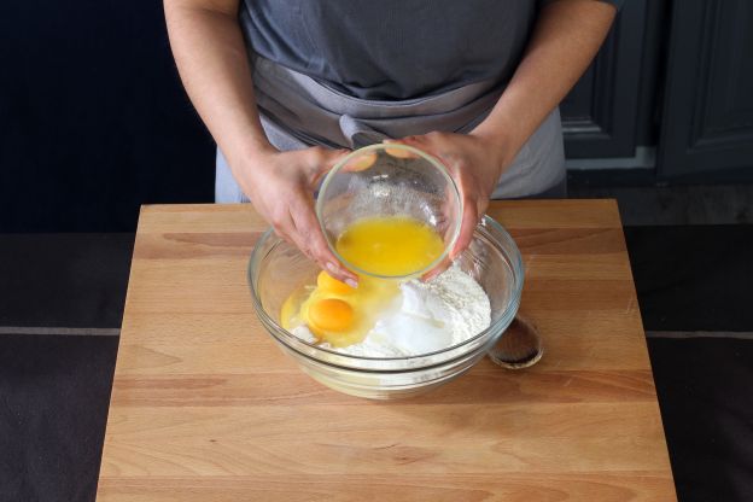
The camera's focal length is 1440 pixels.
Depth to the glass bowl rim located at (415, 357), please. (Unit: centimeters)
123 cm

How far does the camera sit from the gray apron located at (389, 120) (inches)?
62 in

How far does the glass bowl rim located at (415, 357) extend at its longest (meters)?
0.24 m

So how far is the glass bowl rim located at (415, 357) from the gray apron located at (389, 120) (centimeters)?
42 cm

